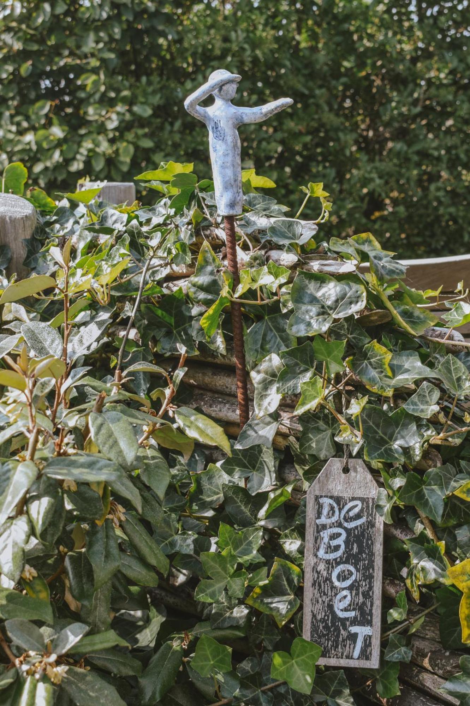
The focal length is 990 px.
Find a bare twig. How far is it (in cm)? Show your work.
Pixel: (131, 322)
Opposite edges: (114, 382), (152, 250)
Size in pixels = sqrt((152 - 114)^2 + (382 - 250)^2) = 137 px
Real size ≈ 16.5 cm
Distance = focal length * real size / size in pixels = 990 * 16.5 / 137 = 119.2 cm
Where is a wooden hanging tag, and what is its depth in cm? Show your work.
Pixel: (343, 565)
Opposite edges: (340, 458), (346, 665)
Size in pixels = sqrt((346 - 340)^2 + (665 - 458)^2) = 207 px
Real size ≈ 24.7 cm
Distance = focal length * real size / size in pixels = 990 * 24.7 / 207 = 118.1 cm
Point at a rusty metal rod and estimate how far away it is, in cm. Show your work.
Pixel: (236, 324)
Opposite edges: (228, 216), (243, 425)
Size in pixels = sqrt((243 - 228)^2 + (425 - 216)^2) = 210 px
Real size ≈ 25.8 cm
Distance = focal length * real size / size in pixels = 990 * 25.8 / 210 = 121.6 cm
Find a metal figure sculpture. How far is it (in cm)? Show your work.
Pixel: (229, 184)
Opposite edges: (224, 71), (243, 424)
Size in pixels = sqrt((243 - 224)^2 + (424 - 71)^2) = 354 px
Real size ≈ 42.1 cm
Distance = focal length * real size / size in pixels = 990 * 42.1 / 354 = 117.7 cm
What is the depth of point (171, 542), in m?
1.238
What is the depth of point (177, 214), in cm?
133.5
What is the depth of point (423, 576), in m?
1.142
